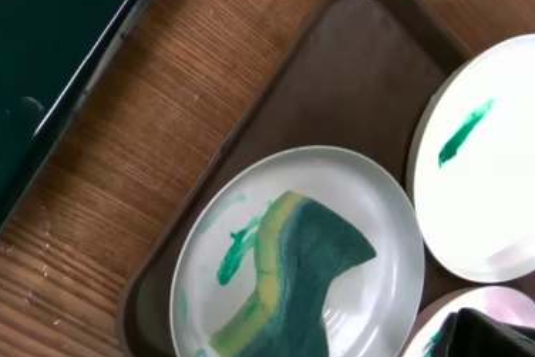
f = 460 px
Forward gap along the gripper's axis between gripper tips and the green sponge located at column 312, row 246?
The green sponge located at column 312, row 246: 0.181 metres.

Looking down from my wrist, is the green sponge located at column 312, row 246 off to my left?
no

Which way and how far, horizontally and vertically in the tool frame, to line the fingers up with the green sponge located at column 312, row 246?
Move 0.061 metres to the right and 0.106 metres down.

